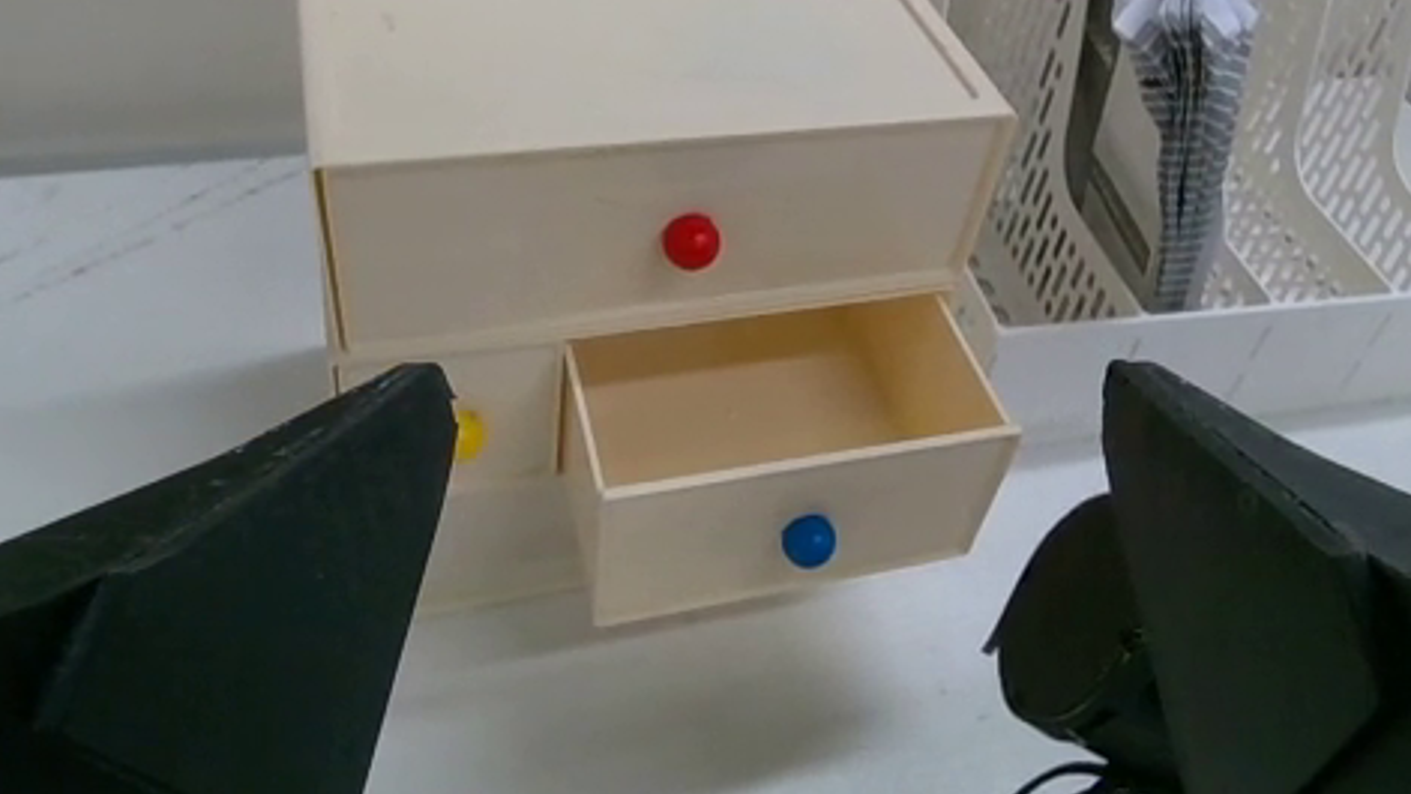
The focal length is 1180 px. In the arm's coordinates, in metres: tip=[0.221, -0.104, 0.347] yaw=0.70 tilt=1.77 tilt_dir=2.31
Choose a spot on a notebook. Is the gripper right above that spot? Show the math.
Notebook: pixel (1166, 109)
Where the gripper would land: below the picture
Offset right in the picture ≈ 0.182 m
Offset up in the picture ≈ 0.328 m
Picture right, in the arm's axes = (cos(yaw), sin(yaw)) = (cos(0.70), sin(0.70)) = (0.765, 0.644)
Picture up, in the arm's axes = (-sin(yaw), cos(yaw)) = (-0.644, 0.765)
Move = offset right * picture right + offset up * picture up = 0.182 * (0.765, 0.644) + 0.328 * (-0.644, 0.765) = (-0.072, 0.368) m
Goal = tip + move = (0.221, -0.104) + (-0.072, 0.368) = (0.149, 0.264) m
Length of the move = sqrt((-0.072)^2 + 0.368^2) = 0.375 m
Lined up (within 0.02 m)? 0.375 >= 0.02, so no
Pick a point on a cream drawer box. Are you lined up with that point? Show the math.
Cream drawer box: pixel (627, 94)
Where the gripper would land: below the picture
Offset right in the picture ≈ -0.039 m
Offset up in the picture ≈ 0.219 m
Picture right, in the arm's axes = (cos(yaw), sin(yaw)) = (cos(0.70), sin(0.70)) = (0.765, 0.644)
Picture up, in the arm's axes = (-sin(yaw), cos(yaw)) = (-0.644, 0.765)
Move = offset right * picture right + offset up * picture up = -0.039 * (0.765, 0.644) + 0.219 * (-0.644, 0.765) = (-0.171, 0.142) m
Goal = tip + move = (0.221, -0.104) + (-0.171, 0.142) = (0.050, 0.038) m
Length of the move = sqrt((-0.171)^2 + 0.142^2) = 0.222 m
Lined up (within 0.02 m)? 0.222 >= 0.02, so no
